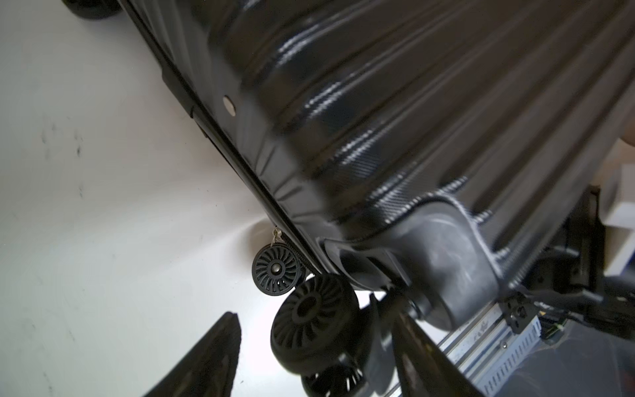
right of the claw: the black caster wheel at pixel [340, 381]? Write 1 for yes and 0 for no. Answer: 1
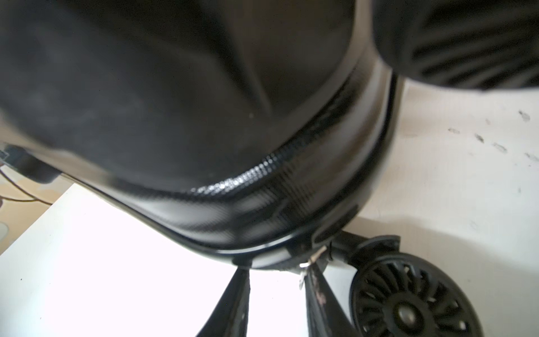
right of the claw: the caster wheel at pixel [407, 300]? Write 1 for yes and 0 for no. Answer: 1
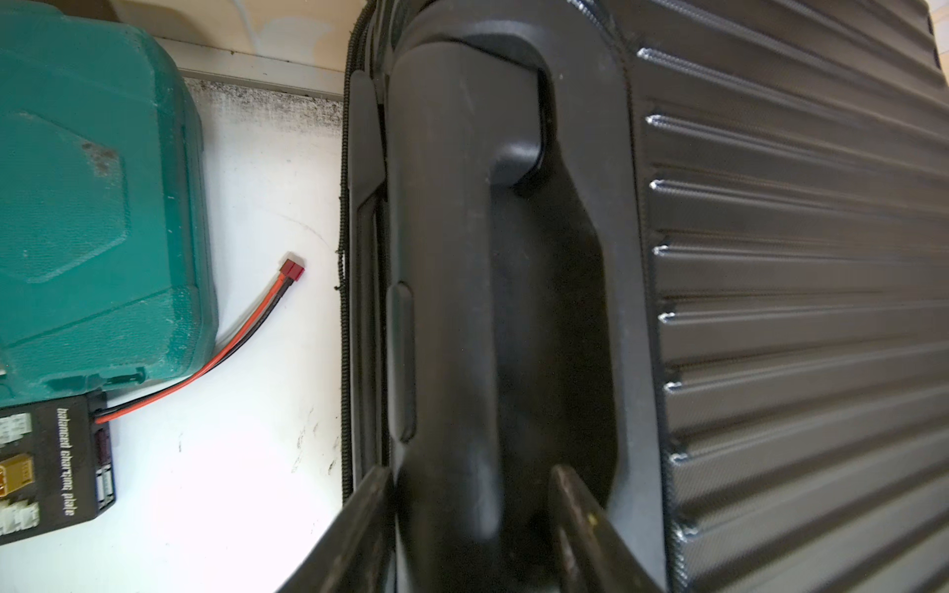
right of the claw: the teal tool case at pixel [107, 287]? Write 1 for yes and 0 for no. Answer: 0
